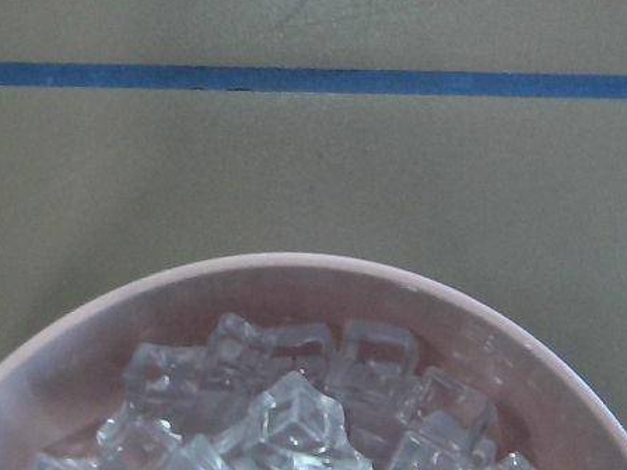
Tell me the distance from the camera to the spot at 94,227.
260 millimetres

Tell me the distance from the camera to the spot at 66,4.
271 millimetres

Tell me the distance from the camera to the spot at 519,293.
259 millimetres

Tell me the distance from the camera to the spot at 249,162.
263 millimetres

Tell me the distance from the camera to the spot at 377,452.
197 millimetres

